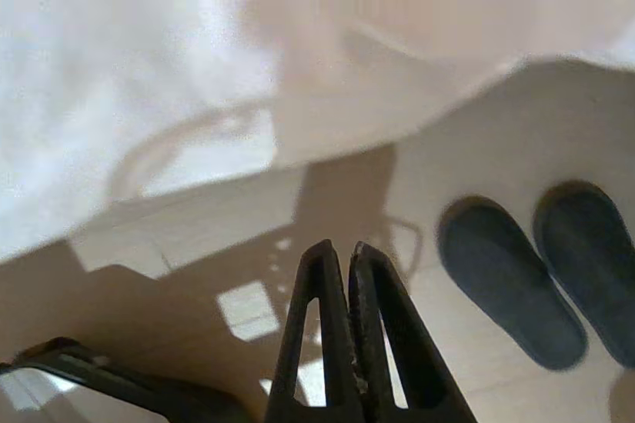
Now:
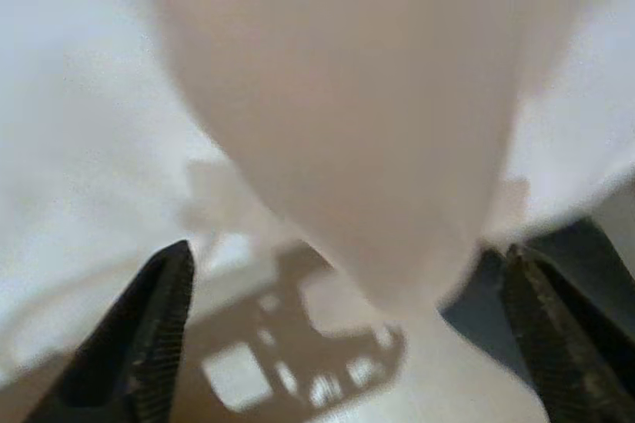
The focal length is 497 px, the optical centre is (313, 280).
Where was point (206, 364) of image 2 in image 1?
[221, 295]
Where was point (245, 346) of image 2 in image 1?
[258, 282]
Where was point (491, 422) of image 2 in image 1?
[482, 377]
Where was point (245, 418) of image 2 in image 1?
[253, 349]
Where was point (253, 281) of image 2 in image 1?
[272, 221]
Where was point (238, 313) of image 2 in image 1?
[255, 250]
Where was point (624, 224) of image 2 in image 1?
out of view
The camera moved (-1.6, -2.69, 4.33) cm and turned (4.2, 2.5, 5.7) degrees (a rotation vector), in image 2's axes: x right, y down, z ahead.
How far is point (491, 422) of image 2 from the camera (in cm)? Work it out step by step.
Match in image 1: (482, 377)
Lens distortion: small
Corrected for the turn = (482, 377) rotated by (-4.2, -2.5, -5.7) degrees = (471, 397)
Disparity in y = 397 − 422 = -25 px
Pixels from centre = 397 − 280 = 117 px
Depth = (focal length × move down − pixels from centre × move ahead) ÷ disparity = (497 × (-2.69) − 117 × 4.33) ÷ (-25) = (-1336.93 − 506.61) ÷ (-25) = -1843.54 ÷ (-25) = 73.7 cm
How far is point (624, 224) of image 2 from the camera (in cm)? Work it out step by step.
Match in image 1: out of view, so can't triangulate
Estimated depth ≈ 67.8 cm
